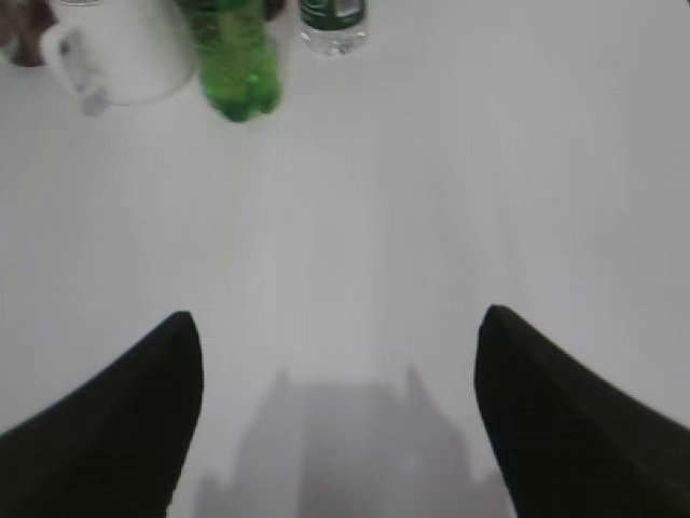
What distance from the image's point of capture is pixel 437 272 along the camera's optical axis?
0.31m

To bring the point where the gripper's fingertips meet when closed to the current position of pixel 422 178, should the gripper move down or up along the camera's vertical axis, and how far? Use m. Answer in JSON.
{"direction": "up", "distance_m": 0.065}

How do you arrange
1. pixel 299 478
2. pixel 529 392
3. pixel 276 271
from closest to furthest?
1. pixel 529 392
2. pixel 299 478
3. pixel 276 271

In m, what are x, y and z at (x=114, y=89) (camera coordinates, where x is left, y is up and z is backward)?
(0.169, 0.109, -0.387)

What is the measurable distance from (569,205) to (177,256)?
0.799ft

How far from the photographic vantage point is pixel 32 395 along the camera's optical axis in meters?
0.28

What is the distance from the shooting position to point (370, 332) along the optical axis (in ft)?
0.94

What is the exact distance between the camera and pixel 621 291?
294 mm

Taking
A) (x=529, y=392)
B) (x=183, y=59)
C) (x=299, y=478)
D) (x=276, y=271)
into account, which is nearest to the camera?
(x=529, y=392)

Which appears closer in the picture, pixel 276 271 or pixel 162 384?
pixel 162 384

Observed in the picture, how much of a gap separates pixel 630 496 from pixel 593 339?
0.785 ft

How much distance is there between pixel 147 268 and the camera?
0.32 meters

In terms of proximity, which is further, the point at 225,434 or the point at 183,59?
the point at 183,59

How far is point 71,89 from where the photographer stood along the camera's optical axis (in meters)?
0.37

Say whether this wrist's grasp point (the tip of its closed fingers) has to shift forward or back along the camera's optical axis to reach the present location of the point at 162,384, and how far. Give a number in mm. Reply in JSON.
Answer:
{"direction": "back", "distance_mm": 24}

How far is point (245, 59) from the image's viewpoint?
0.35m

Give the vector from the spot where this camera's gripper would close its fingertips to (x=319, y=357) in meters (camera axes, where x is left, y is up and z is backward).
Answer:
(0.014, -0.038, -0.160)

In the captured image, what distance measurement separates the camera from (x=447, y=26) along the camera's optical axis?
0.44 metres

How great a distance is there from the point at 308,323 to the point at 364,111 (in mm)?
172

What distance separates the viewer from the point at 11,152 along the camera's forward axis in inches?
15.16

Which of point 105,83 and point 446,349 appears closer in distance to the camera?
point 446,349

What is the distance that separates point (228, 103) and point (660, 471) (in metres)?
0.35

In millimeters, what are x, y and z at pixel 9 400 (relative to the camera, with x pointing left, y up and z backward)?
(177, -84, -278)

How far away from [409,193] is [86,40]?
0.24 m

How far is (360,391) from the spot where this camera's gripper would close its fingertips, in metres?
0.16

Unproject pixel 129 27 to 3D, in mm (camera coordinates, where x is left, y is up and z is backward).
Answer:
(145, 141, -356)

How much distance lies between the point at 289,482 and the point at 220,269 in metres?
0.13
